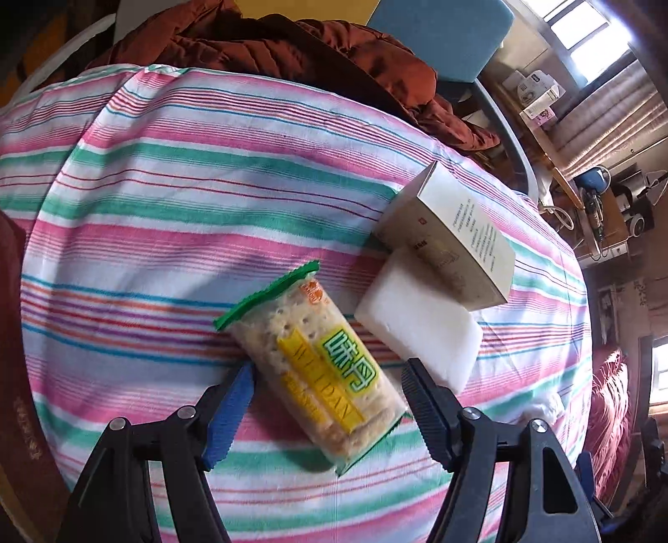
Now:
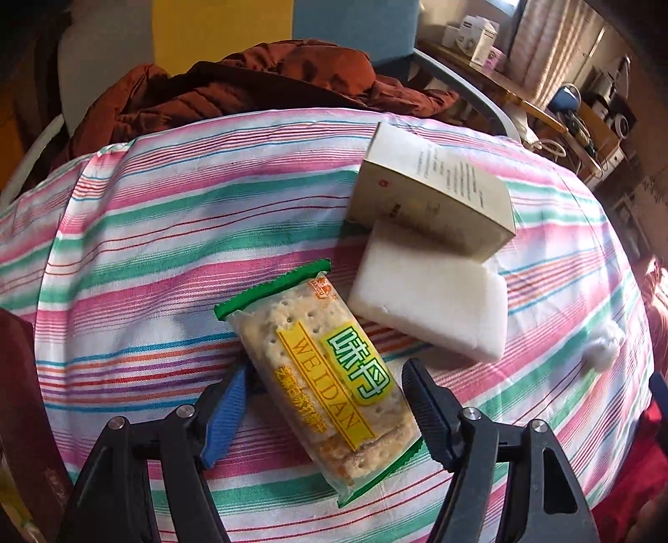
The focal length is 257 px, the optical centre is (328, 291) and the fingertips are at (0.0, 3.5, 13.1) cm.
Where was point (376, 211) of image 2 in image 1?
[404, 239]
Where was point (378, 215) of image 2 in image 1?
[405, 243]
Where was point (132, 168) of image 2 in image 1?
[180, 99]
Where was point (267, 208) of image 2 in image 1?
[307, 197]
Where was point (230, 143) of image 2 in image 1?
[287, 113]
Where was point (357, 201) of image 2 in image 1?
[392, 225]
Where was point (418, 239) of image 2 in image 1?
[431, 276]
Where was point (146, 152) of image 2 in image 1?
[198, 88]
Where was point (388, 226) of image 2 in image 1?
[409, 255]
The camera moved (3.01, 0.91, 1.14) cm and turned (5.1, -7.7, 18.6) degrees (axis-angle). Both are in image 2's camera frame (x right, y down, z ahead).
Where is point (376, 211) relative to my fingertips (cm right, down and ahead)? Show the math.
Same point in image 1: (404, 239)
Lens distortion: small
Without the rotation = (404, 239) rotated by (-5.1, 7.7, -18.6) degrees = (423, 233)
Disparity in x = 423 - 376 = 47 px
Pixels from centre = 423 - 328 = 95 px
Depth = (focal length * move right - pixels from centre * move ahead) / disparity = (257 * 3.01 - 95 * 1.14) / 47 = (773.57 - 108.3) / 47 = 665.27 / 47 = 14.2 cm
Right of the camera: about 2.8 cm
Down from the camera: about -4.6 cm
From the fingertips = (right, down, depth) - fingertips = (2.8, -4.6, 14.2) - (0.0, 3.5, 13.1) = (2.8, -8.1, 1.1) cm
Would closing now pinch that exact spot? no
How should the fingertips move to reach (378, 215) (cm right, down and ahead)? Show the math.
Same point in image 1: (405, 243)
Lens distortion: small
Without the rotation = (405, 243) rotated by (-5.1, 7.7, -18.6) degrees = (425, 236)
Disparity in x = 425 - 378 = 47 px
Pixels from centre = 425 - 328 = 97 px
Depth = (focal length * move right - pixels from centre * move ahead) / disparity = (257 * 3.01 - 97 * 1.14) / 47 = (773.57 - 110.58) / 47 = 662.99 / 47 = 14.1 cm
Right of the camera: about 2.9 cm
Down from the camera: about -4.4 cm
From the fingertips = (right, down, depth) - fingertips = (2.9, -4.4, 14.1) - (0.0, 3.5, 13.1) = (2.9, -7.9, 1.0) cm
Would closing now pinch that exact spot? no
